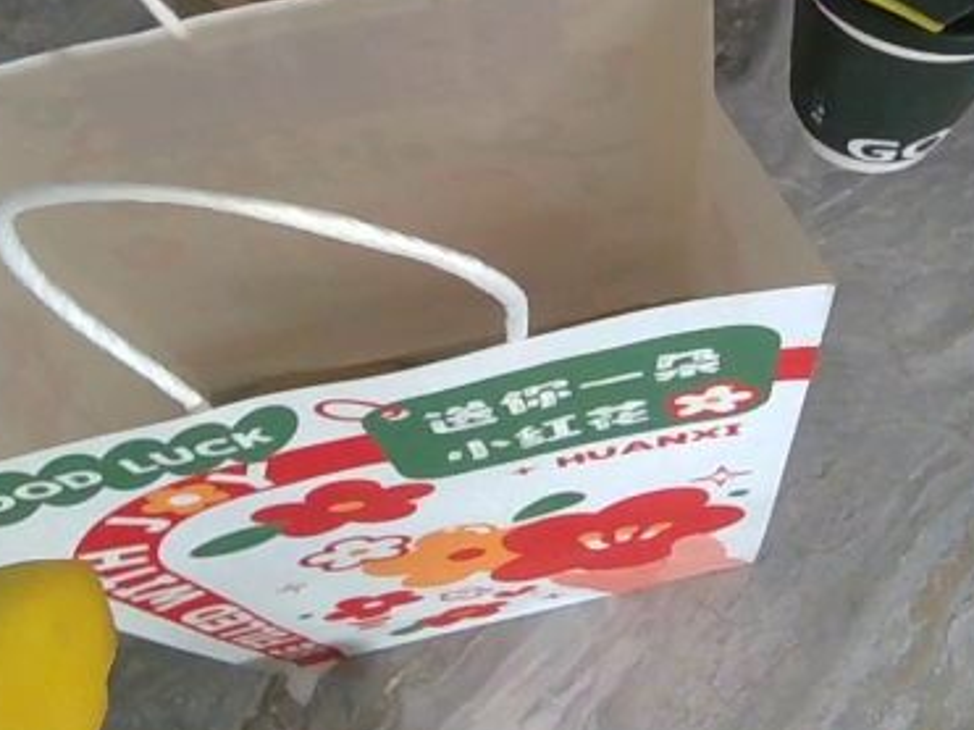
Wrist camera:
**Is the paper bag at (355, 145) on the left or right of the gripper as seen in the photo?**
Should be left.

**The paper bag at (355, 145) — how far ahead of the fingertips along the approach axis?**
Estimated 222 mm.

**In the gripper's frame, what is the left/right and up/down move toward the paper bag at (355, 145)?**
You'd move 79 mm left and 41 mm down.

